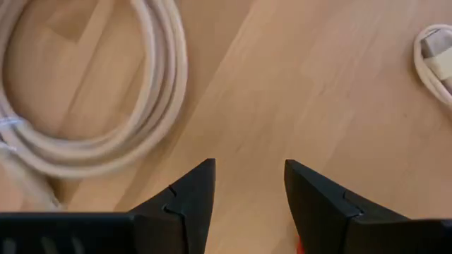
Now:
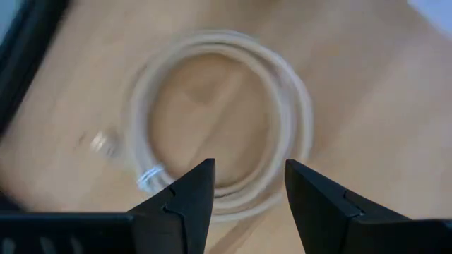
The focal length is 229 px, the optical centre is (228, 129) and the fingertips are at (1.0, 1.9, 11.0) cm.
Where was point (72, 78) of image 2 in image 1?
out of view
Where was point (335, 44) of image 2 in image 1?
out of view
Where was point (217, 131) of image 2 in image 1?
[89, 74]
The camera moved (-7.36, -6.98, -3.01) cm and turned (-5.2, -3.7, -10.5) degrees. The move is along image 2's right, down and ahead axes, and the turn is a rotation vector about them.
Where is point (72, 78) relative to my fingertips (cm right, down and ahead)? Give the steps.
Match in image 1: out of view, so can't triangulate
Depth by eye ~ 20.2 cm
Right of the camera = (x - centre x) * depth / focal length = (72 - 228) * 20.2 / 229 = -13.8 cm
Down from the camera = (y - centre y) * depth / focal length = (78 - 129) * 20.2 / 229 = -4.5 cm
Offset = (right, down, depth) - fingertips = (-13.8, -4.5, 20.2) - (1.0, 1.9, 11.0) = (-14.8, -6.4, 9.2) cm
Between the fingers? no
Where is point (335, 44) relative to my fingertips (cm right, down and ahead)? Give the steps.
Match in image 1: out of view, so can't triangulate
Depth by eye ~ 17.4 cm
Right of the camera = (x - centre x) * depth / focal length = (335 - 228) * 17.4 / 229 = 8.1 cm
Down from the camera = (y - centre y) * depth / focal length = (44 - 129) * 17.4 / 229 = -6.5 cm
Offset = (right, down, depth) - fingertips = (8.1, -6.5, 17.4) - (1.0, 1.9, 11.0) = (7.1, -8.4, 6.4) cm
Between the fingers? no
